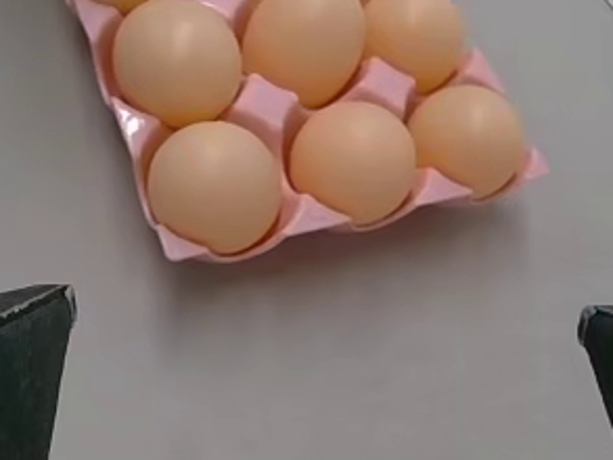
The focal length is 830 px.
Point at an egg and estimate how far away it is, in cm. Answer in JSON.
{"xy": [212, 182], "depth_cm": 22.8}
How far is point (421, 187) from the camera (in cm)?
25.7
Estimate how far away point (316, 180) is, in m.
0.247
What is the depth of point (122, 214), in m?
0.263
